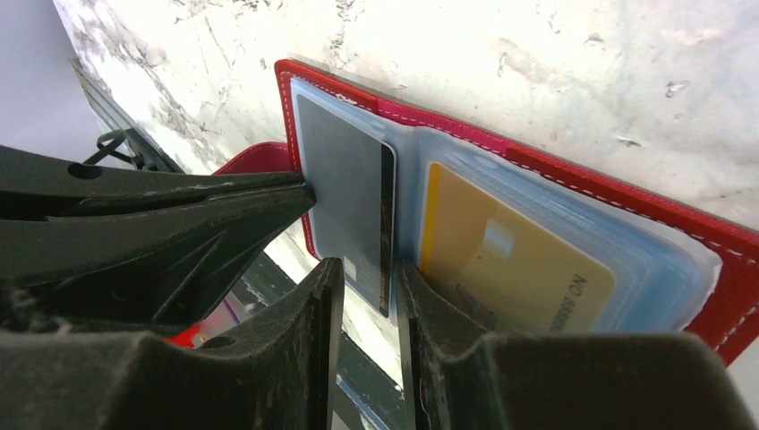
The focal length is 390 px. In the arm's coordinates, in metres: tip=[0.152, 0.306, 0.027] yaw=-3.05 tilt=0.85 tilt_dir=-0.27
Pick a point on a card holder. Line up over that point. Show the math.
Card holder: pixel (726, 326)
Going straight down, the gripper lands at: (380, 259)
Error right in the picture ≈ 0.096 m
Error up in the picture ≈ 0.038 m (as if seen from straight overhead; perspective puts the point's pixel below the landing spot)
Picture right, in the arm's axes = (cos(yaw), sin(yaw)) = (cos(-3.05), sin(-3.05)) = (-0.996, -0.091)
Picture up, in the arm's axes = (-sin(yaw), cos(yaw)) = (0.091, -0.996)
Move = error right × picture right + error up × picture up = 0.096 × (-0.996, -0.091) + 0.038 × (0.091, -0.996) = (-0.092, -0.047) m
New position = tip + move = (0.152, 0.306) + (-0.092, -0.047) = (0.060, 0.259) m
Distance to move = √((-0.092)² + (-0.047)²) = 0.103 m
Lined up before moving (within 0.02 m)? 0.103 ≥ 0.02, so no
